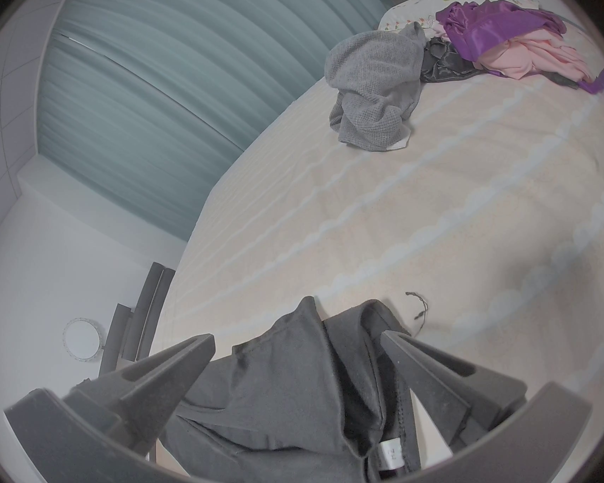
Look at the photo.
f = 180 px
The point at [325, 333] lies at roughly 147 mm from the camera.
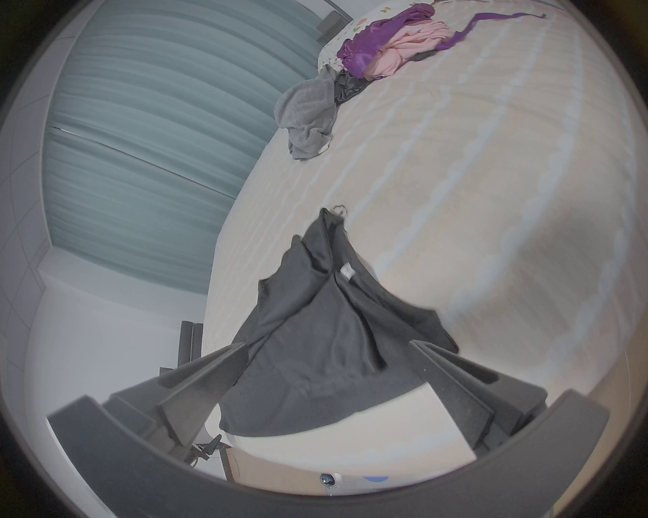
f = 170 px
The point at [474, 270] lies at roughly 105 mm from the camera.
